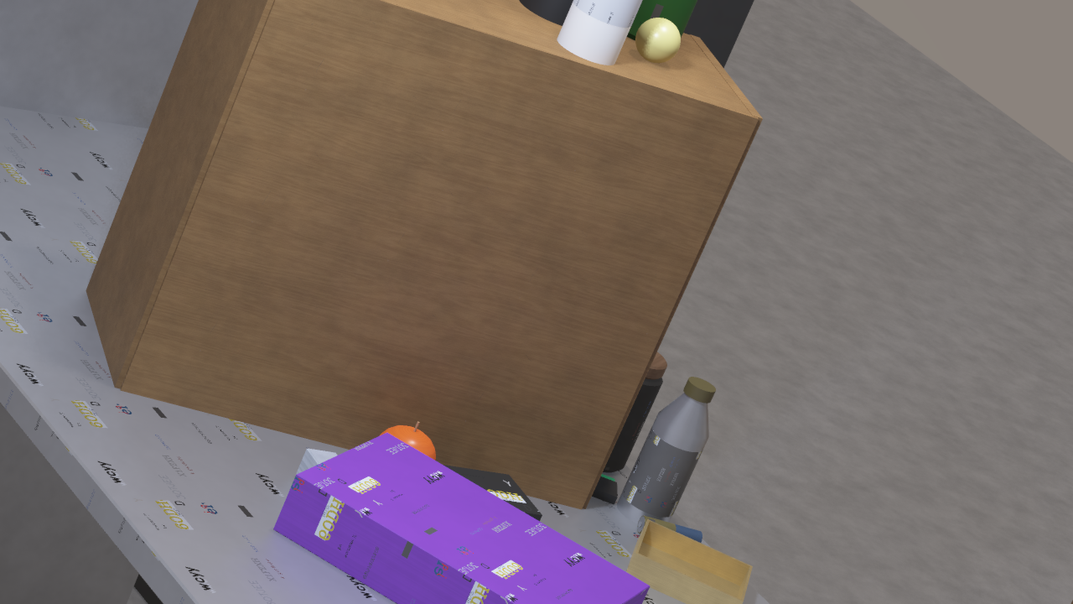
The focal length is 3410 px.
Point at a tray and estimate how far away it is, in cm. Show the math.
Pixel: (687, 568)
Endpoints: (635, 547), (744, 596)
Size in pixels = √((744 - 635)² + (596 - 547)²) = 120 px
Physical size ≈ 11.7 cm
Depth = focal length × physical size / size in pixels = 3410 × 11.7 / 120 = 332.5 cm
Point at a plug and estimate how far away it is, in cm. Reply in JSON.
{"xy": [606, 489], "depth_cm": 345.7}
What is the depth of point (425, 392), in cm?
330.7
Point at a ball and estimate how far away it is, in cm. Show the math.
Pixel: (658, 40)
Endpoints: (635, 40), (680, 40)
Size in pixels = 680 - 635 = 45 px
Physical size ≈ 4.3 cm
Depth = focal length × physical size / size in pixels = 3410 × 4.3 / 45 = 325.8 cm
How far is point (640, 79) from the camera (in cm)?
322.6
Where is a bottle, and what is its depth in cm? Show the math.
Pixel: (669, 455)
Endpoints: (641, 515), (704, 380)
Size in pixels = √((704 - 641)² + (515 - 380)²) = 149 px
Physical size ≈ 15.2 cm
Depth = focal length × physical size / size in pixels = 3410 × 15.2 / 149 = 347.9 cm
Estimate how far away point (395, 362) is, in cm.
328.5
